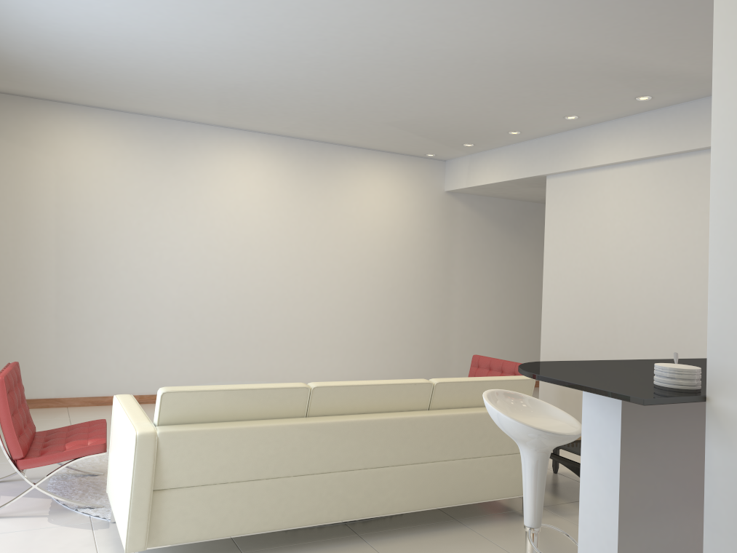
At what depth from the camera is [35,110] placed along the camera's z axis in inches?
259

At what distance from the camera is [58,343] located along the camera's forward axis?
6768 millimetres

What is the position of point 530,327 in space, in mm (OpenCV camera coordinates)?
(2424, 762, 9680)

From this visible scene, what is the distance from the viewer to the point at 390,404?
12.3 feet

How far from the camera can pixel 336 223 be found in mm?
8181

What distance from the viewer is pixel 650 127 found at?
233 inches

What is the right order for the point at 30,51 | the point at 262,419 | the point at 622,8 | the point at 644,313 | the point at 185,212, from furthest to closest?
the point at 185,212 → the point at 644,313 → the point at 30,51 → the point at 622,8 → the point at 262,419

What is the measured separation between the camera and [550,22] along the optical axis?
13.2ft

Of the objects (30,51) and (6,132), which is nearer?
(30,51)

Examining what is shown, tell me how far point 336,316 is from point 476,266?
228 centimetres

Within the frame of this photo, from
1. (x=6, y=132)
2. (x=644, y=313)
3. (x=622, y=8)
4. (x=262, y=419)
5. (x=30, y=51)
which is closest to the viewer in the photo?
(x=262, y=419)

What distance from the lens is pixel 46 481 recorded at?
4526 millimetres

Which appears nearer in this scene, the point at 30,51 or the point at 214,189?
the point at 30,51

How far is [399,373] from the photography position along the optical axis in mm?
8653

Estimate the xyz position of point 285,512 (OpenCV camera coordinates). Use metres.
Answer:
(-0.44, 1.25, 3.49)

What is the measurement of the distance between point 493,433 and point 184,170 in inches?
192

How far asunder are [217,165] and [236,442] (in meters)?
4.83

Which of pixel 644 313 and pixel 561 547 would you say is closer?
pixel 561 547

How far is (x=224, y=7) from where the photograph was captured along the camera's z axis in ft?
13.3

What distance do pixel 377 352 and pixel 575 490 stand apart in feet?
12.8

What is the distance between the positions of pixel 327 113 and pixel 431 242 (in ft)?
9.35

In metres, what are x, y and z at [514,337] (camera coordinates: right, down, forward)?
(2.14, 0.90, 9.53)

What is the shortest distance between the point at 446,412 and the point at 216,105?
4209 millimetres
